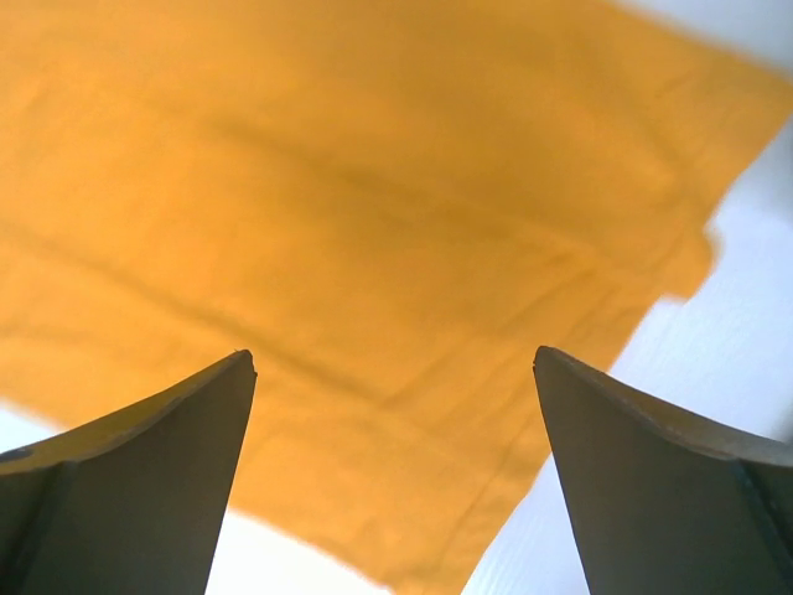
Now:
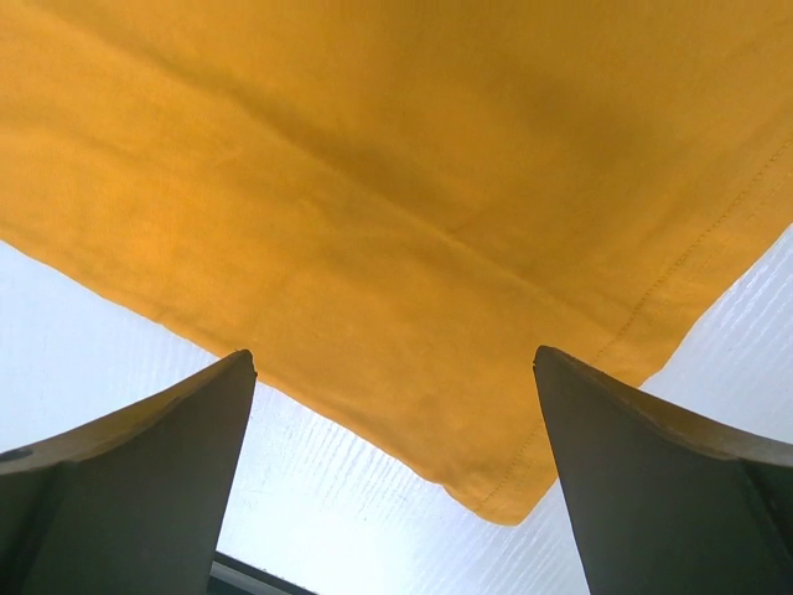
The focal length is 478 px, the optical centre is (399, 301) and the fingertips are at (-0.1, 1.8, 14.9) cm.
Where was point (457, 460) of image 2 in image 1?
[397, 565]
